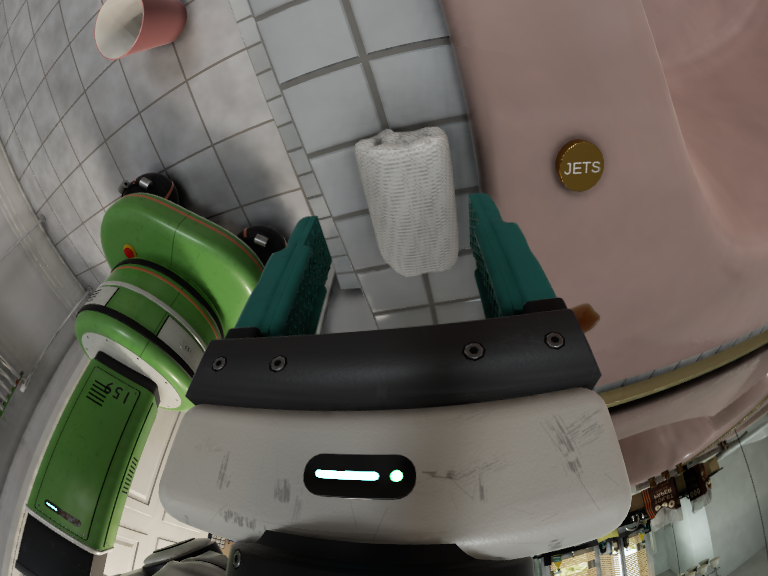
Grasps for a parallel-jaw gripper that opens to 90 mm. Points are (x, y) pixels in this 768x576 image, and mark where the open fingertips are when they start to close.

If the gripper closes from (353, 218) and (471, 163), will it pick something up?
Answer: Yes

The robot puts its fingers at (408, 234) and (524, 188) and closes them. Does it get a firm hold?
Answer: No

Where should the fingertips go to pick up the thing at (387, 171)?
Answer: [[355, 206], [467, 188]]

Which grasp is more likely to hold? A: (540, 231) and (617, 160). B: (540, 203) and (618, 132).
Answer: B

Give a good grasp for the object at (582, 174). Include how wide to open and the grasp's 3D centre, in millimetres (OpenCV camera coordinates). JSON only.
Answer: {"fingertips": [[555, 197], [599, 130]], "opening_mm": 57, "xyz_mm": [127, -82, 167]}

